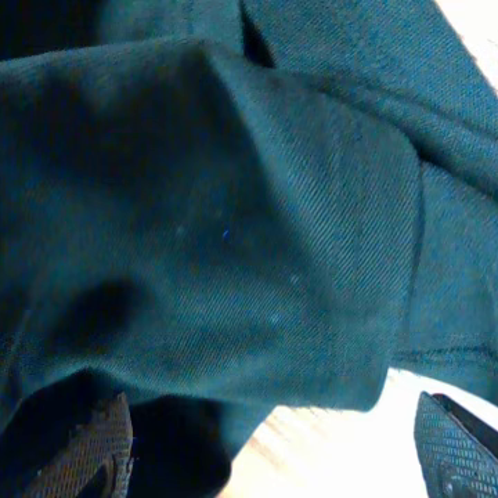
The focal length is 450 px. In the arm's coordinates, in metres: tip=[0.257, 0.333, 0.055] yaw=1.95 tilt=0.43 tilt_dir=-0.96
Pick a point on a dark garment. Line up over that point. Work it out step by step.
Dark garment: at (222, 212)
Where the gripper would land: (339, 310)
Offset right in the image: about -0.031 m
Offset up in the image: about 0.027 m
Image right, in the arm's axes = (cos(yaw), sin(yaw)) = (cos(1.95), sin(1.95)) = (-0.370, 0.929)
Image up, in the arm's axes = (-sin(yaw), cos(yaw)) = (-0.929, -0.370)
Move = offset right * image right + offset up * image up = -0.031 * (-0.370, 0.929) + 0.027 * (-0.929, -0.370) = (-0.014, -0.039) m
New position = tip + move = (0.257, 0.333) + (-0.014, -0.039) = (0.243, 0.294) m
Length of the move = sqrt((-0.014)^2 + (-0.039)^2) = 0.041 m
Lined up before the move (within 0.02 m)? 0.041 >= 0.02, so no
